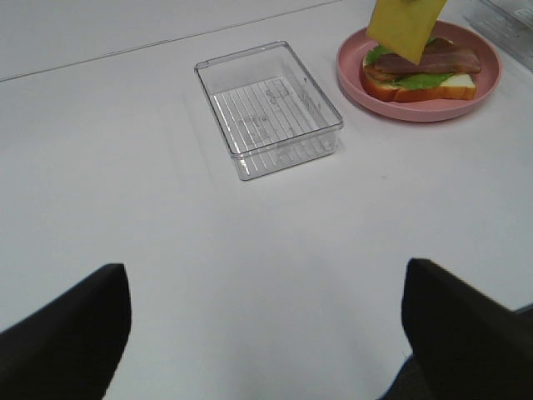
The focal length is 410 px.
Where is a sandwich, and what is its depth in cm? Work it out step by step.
Location: (391, 78)
Edge pixels: (360, 72), (480, 67)
Apparent size = √((480 - 360)² + (72 - 67)²) = 120 px
Real size ≈ 15.1 cm
Depth = focal length × real size / apparent size = 410 × 15.1 / 120 = 51.6 cm
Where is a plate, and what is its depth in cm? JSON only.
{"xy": [356, 46], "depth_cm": 60.7}
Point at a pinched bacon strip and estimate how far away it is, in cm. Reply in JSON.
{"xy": [443, 57], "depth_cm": 53.9}
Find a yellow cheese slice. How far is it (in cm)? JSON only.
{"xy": [400, 25], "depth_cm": 48.2}
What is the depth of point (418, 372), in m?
0.331
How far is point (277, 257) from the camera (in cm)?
40.6
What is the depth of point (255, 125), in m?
0.534
